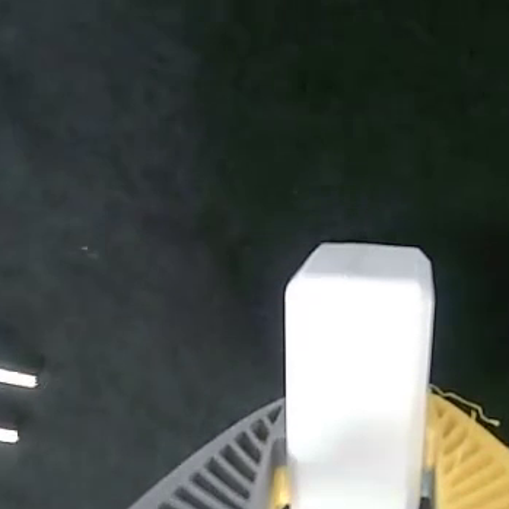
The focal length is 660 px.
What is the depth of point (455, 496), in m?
0.10
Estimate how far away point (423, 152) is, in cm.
11.1
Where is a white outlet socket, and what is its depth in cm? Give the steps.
Position in the image: (356, 384)
Edges: (286, 412), (426, 412)
Apparent span = 426 − 286 = 140 px
Actual span ≈ 2.2 cm
Distance from the camera = focal length × actual span ÷ apparent span = 660 × 2.2 ÷ 140 = 10.4 cm
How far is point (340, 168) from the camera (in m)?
0.11
